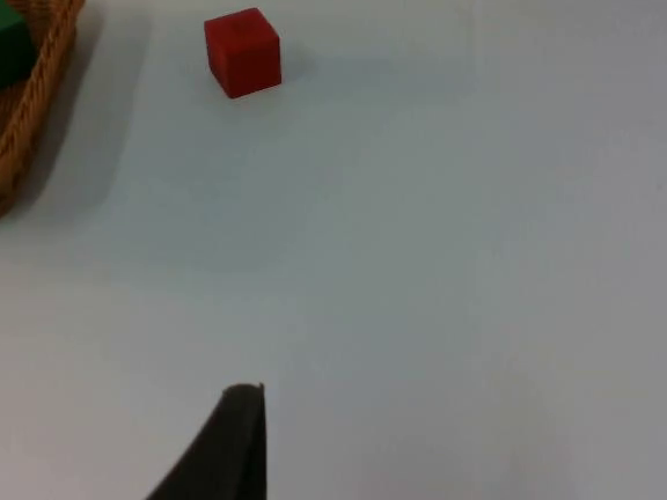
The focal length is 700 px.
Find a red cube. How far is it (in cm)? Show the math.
Pixel: (243, 48)
Edges: (232, 14), (256, 90)
Size in the image = √((256 − 232)² + (90 − 14)²) = 80 px
True size ≈ 6.6 cm
Depth = focal length × true size ÷ size in the image = 700 × 6.6 ÷ 80 = 57.8 cm
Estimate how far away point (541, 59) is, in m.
0.634
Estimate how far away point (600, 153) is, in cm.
55.6
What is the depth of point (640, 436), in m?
0.405
